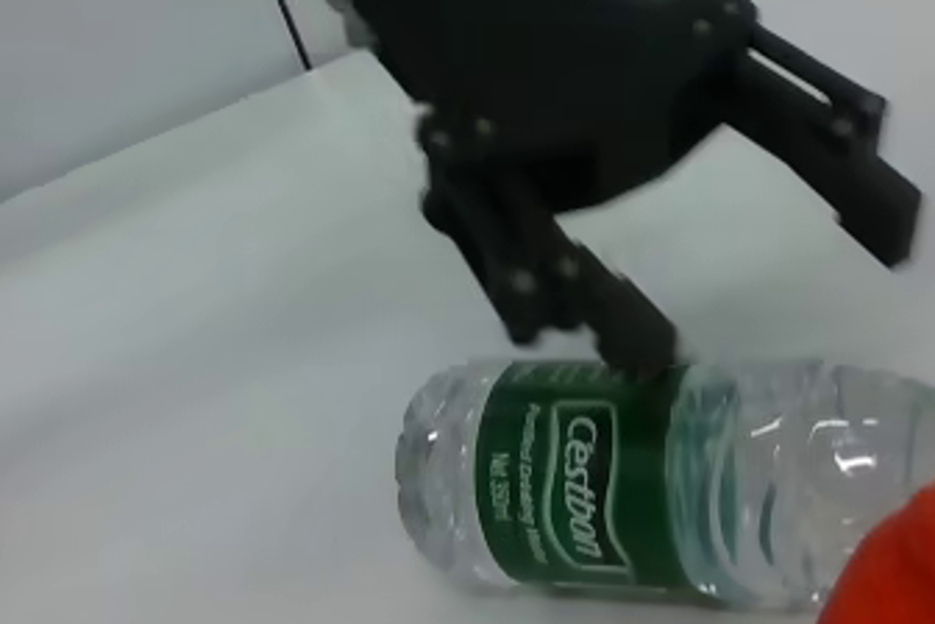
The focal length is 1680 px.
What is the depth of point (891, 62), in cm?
67.9
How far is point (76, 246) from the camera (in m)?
0.800
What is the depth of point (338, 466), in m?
0.549
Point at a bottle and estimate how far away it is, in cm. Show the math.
Pixel: (716, 483)
Edges: (761, 366), (761, 608)
Span in the image = 608 - 366 = 242 px
Real span: about 5.8 cm
Distance = focal length * real span / span in the image = 1680 * 5.8 / 242 = 40.3 cm
